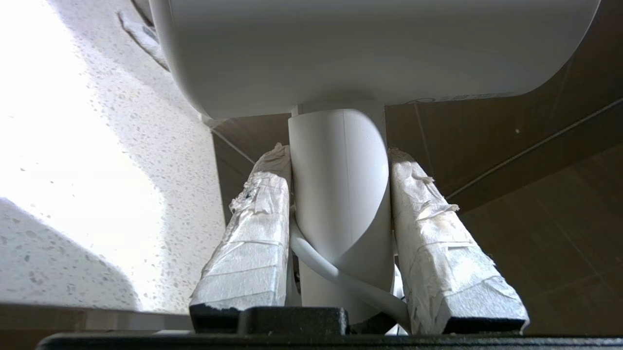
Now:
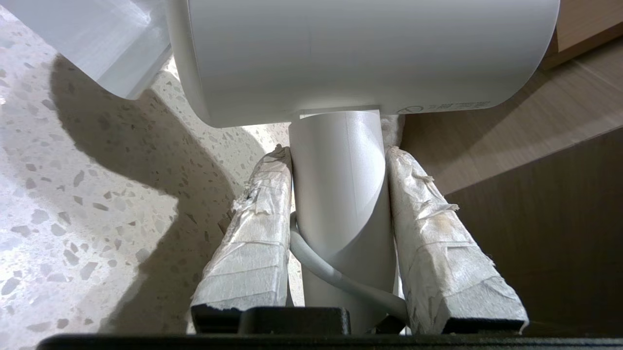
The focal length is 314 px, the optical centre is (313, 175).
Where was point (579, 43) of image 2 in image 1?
out of view
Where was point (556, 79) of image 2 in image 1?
out of view
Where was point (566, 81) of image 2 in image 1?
out of view
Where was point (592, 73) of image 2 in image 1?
out of view
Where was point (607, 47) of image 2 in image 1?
out of view
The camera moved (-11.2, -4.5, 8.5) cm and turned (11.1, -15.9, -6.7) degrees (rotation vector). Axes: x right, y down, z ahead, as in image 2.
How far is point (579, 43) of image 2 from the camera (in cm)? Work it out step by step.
Match in image 1: out of view, so can't triangulate
Depth ≈ 36.9 cm
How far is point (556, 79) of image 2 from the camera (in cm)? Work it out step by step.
Match in image 1: out of view, so can't triangulate
Depth ≈ 38.6 cm
